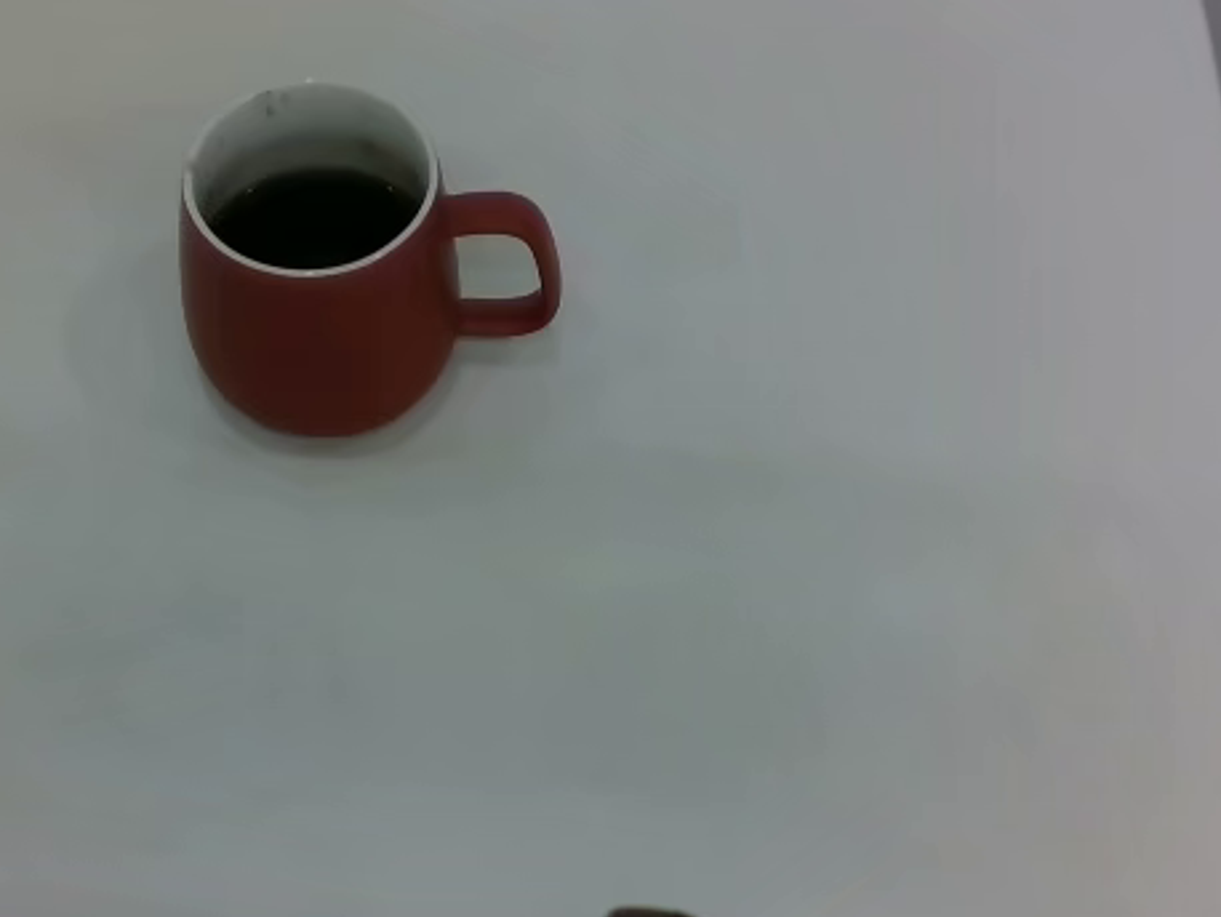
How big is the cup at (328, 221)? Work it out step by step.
Physical span ≈ 11.0 cm
Edges: (253, 100), (430, 385)
Span in pixels = √((430 - 253)² + (385 - 100)²) = 335 px
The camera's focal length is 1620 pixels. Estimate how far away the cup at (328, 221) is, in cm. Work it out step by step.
Distance from the camera = focal length × physical span / span in pixels = 1620 × 11.0 / 335 = 53.2 cm
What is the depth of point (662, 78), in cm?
65.3
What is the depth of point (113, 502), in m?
0.557
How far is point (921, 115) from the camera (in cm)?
64.5
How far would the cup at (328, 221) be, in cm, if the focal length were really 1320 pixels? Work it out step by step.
Distance from the camera = focal length × physical span / span in pixels = 1320 × 11.0 / 335 = 43.3 cm
